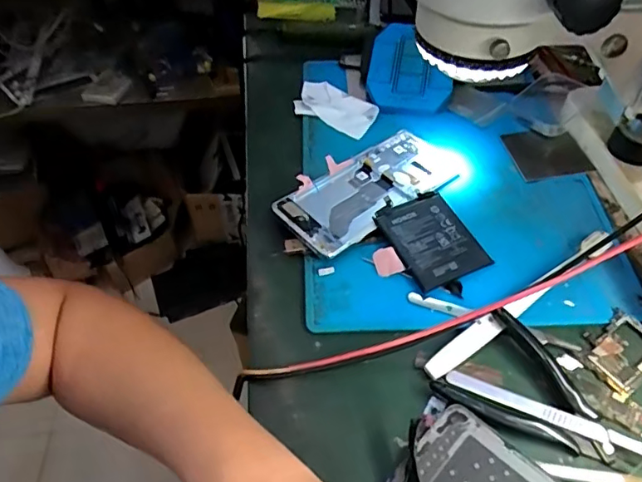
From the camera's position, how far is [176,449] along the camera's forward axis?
10.67 inches

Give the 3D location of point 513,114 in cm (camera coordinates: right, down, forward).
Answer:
(19.0, -12.5, 52.8)

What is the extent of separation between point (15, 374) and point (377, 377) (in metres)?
0.21

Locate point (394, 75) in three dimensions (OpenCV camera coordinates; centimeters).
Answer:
(7.2, -16.4, 52.8)

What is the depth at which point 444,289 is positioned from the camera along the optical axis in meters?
0.39

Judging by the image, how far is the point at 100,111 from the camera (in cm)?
98.9

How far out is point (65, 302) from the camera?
34.6 centimetres

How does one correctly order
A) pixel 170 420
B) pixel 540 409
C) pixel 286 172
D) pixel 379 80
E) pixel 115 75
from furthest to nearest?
pixel 115 75 > pixel 379 80 > pixel 286 172 > pixel 540 409 > pixel 170 420

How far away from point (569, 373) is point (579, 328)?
3.9cm

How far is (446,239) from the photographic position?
410mm

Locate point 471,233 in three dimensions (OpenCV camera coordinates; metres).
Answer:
(0.118, -0.006, 0.418)

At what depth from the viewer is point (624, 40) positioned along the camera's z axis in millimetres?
350

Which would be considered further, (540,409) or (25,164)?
(25,164)

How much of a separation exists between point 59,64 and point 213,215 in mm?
429

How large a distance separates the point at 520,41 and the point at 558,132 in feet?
0.63

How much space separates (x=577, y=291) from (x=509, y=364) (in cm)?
8.1

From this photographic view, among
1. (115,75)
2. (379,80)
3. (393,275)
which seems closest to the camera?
(393,275)

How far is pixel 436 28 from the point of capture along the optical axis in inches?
13.67

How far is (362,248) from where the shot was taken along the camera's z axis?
41.6 cm

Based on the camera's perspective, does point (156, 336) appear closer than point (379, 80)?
Yes

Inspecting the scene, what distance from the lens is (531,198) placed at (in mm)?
450

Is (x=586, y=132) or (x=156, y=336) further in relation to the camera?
(x=586, y=132)

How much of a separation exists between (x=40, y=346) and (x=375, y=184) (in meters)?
0.28
